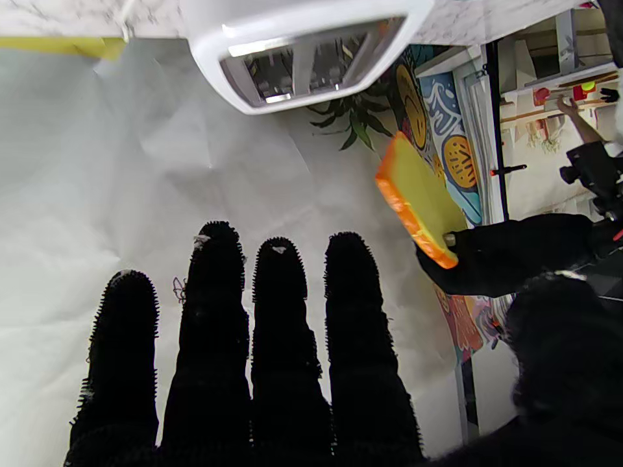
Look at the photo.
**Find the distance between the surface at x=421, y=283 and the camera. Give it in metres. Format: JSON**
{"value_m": 1.152}

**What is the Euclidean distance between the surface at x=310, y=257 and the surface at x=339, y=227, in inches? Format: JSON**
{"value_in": 5.0}

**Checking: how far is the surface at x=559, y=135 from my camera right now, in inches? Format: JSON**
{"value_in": 105.4}

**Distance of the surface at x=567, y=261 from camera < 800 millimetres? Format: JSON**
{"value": true}

